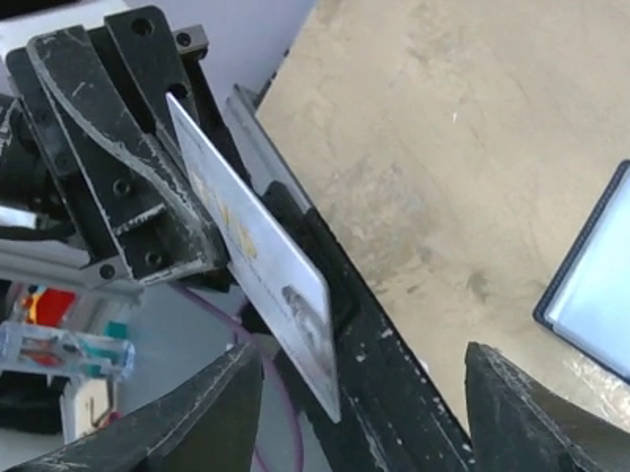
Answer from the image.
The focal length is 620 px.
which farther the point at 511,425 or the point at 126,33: the point at 126,33
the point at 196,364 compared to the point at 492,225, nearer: the point at 492,225
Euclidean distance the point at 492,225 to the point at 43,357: 22 inches
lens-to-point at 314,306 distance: 5 inches
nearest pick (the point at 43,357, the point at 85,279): the point at 85,279
